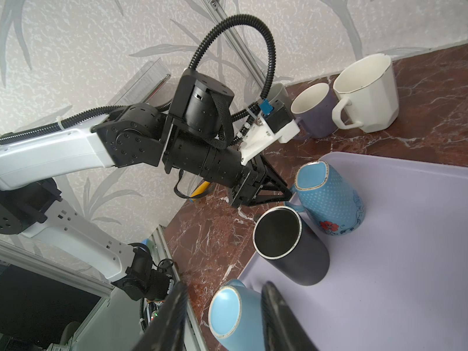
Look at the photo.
Q1. A scanner reads this picture one horizontal line at a time, beginning with the bottom line. Which of the black mug at (287, 244) or the handle at (336, 112) does it reach first?
A1. the black mug

Q2. With y pointing up, when moving the mouse from the black mug at (287, 244) to the white mug at (379, 112), is the vertical offset positive or negative?
A2. positive

Q3. Which way does the black mug at (287, 244) slide in the picture if it's pulled toward the white mug at (379, 112), right or left?
A3. right

Q4. Would you be wrong to say the purple mug at (321, 106) is in neither the centre nor the left of the picture?
A4. no

Q5. Moving the white mug at (379, 112) only sideways to close the gap with the black mug at (287, 244), does it go right or left?
A5. left

Q6. To centre the handle at (336, 112), which direction would be productive to pan, right or left?
A6. right

